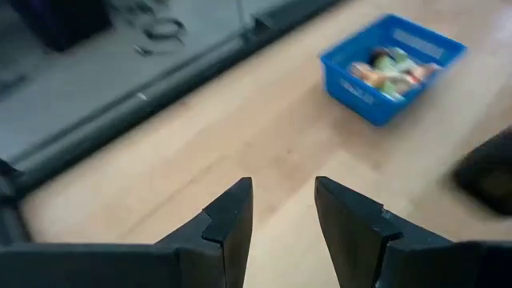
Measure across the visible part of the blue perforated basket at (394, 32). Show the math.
True span ~ 15.3 cm
Edges: (341, 102), (423, 28)
Span in pixels = sqrt((423 - 341)**2 + (102 - 28)**2) = 110 px
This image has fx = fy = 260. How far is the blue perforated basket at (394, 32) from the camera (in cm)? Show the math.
Distance = focal length * true span / span in pixels = 260 * 15.3 / 110 = 36.2 cm
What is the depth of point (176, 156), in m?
0.313
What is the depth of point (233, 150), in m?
0.315
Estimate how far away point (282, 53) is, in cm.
41.9
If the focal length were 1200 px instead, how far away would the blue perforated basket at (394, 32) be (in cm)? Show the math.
Distance = focal length * true span / span in pixels = 1200 * 15.3 / 110 = 166.9 cm
